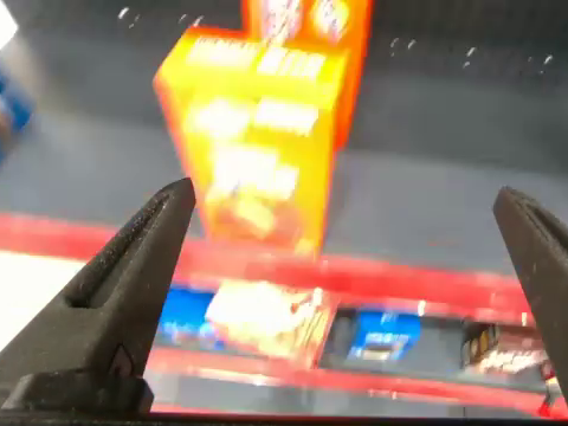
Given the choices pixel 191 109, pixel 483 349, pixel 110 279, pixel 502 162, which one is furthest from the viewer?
pixel 483 349

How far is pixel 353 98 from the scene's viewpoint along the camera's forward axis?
37.8cm

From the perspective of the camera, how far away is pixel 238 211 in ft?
1.027

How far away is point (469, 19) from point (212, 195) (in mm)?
366

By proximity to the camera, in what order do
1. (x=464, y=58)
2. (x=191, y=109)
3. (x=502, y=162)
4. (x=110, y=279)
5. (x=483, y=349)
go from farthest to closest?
(x=483, y=349) > (x=464, y=58) > (x=502, y=162) > (x=191, y=109) > (x=110, y=279)

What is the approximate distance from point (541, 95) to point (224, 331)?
510 mm

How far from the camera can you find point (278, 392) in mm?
981

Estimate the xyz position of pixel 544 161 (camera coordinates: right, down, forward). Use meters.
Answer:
(0.287, -0.057, 0.401)

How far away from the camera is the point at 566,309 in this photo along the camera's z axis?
8.2cm

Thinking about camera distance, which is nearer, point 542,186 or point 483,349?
point 542,186

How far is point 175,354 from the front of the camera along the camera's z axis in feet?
2.274

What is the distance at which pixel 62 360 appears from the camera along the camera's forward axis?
0.226 ft

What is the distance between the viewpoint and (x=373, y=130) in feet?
1.399

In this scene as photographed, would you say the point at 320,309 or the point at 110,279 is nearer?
the point at 110,279

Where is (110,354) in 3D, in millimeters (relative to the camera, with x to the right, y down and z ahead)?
(-33, 27, 76)

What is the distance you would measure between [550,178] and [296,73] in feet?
1.078

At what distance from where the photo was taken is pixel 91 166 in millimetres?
401

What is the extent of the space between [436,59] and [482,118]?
98 mm

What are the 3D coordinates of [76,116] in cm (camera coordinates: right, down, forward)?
(-22.6, -10.6, 44.1)

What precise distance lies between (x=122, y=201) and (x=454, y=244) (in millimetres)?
312

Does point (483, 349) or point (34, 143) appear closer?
point (34, 143)

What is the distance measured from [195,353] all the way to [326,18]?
23.31 inches

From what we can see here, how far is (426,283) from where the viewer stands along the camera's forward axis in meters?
0.335
